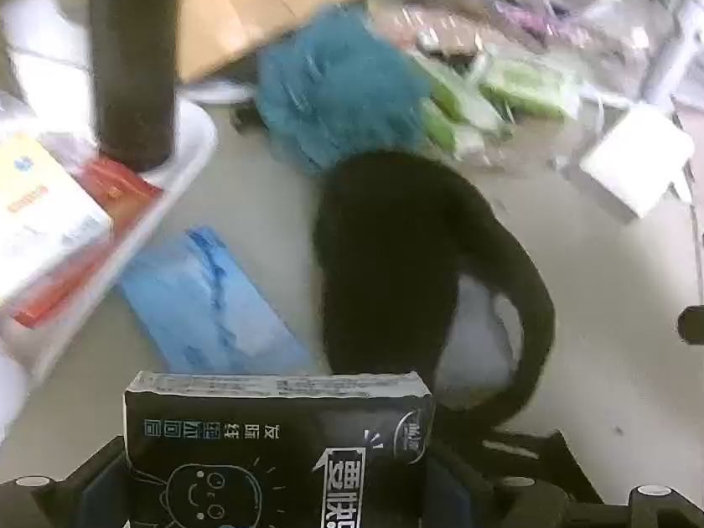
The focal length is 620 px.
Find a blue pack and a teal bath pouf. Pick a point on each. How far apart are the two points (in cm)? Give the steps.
Blue pack: pixel (212, 301), depth ≈ 38.5 cm
Teal bath pouf: pixel (337, 89), depth ≈ 42.5 cm
Difference in the image plane ≈ 17.3 cm
Depth difference = 42.5 - 38.5 = 4.0 cm
Total distance = √(difference in the image plane² + depth difference²) = √(17.3² + 4.0²) = 17.8 cm
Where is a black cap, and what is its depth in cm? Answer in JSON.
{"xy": [417, 260], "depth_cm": 36.5}
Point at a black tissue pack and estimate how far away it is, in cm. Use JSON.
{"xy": [277, 473], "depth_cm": 12.1}
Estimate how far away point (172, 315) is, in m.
0.377
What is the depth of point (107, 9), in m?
0.352
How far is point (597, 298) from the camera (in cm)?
44.6
